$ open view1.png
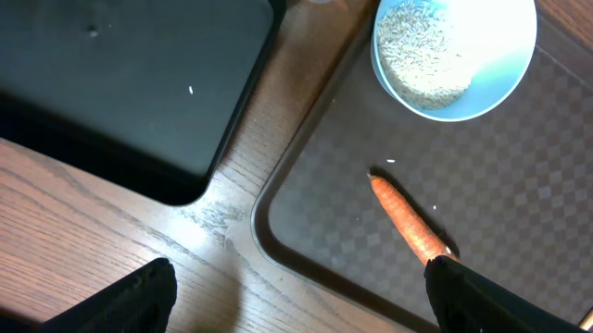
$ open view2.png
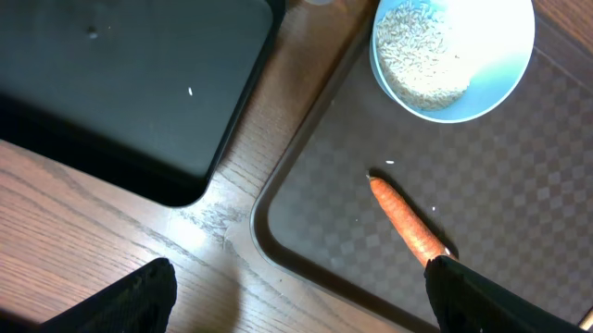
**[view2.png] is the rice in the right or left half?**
right

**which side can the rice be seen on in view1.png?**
right

